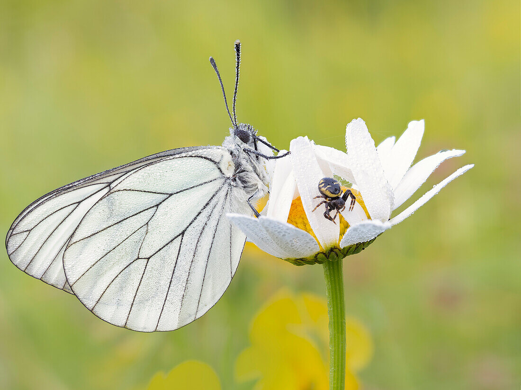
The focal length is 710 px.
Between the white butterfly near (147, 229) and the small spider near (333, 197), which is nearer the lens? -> the small spider
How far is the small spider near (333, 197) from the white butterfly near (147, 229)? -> 4.1 cm
